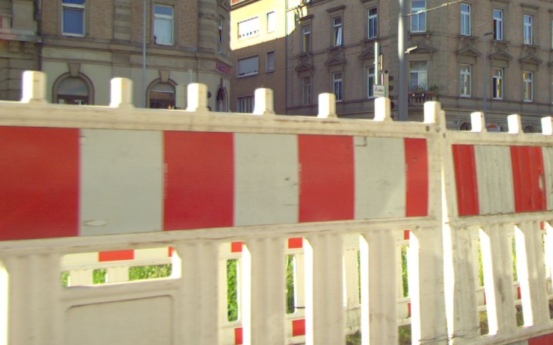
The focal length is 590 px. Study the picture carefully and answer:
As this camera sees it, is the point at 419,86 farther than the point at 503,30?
No

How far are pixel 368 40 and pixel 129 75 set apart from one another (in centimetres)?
1737

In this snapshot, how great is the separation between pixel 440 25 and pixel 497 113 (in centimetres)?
725

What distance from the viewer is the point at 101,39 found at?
2717cm

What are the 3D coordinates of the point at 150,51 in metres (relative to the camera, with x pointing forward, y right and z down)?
(28.29, -5.98, -5.56)

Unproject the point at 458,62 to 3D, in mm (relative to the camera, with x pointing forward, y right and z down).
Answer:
(38365, 12090, -7000)

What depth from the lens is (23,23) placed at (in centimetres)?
2540

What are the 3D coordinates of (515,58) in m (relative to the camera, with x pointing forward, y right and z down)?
(39.78, 16.51, -7.55)

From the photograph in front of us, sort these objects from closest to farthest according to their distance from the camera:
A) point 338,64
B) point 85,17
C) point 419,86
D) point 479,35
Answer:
point 85,17
point 419,86
point 479,35
point 338,64

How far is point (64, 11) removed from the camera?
88.6ft

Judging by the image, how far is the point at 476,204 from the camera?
2.12 meters

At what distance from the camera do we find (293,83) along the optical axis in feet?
150

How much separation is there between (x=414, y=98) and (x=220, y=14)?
42.8 ft

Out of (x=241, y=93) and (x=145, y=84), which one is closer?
(x=145, y=84)

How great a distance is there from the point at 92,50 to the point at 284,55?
21794 mm

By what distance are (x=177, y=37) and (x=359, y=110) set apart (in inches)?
595

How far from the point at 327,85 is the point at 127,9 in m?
18.1

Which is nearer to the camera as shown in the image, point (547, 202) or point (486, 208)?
point (486, 208)

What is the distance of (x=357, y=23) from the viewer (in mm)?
39706

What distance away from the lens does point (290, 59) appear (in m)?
45.9

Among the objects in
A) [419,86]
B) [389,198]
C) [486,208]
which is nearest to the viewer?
[389,198]

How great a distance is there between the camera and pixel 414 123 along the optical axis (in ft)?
122

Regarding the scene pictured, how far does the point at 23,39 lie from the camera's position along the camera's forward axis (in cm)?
2536
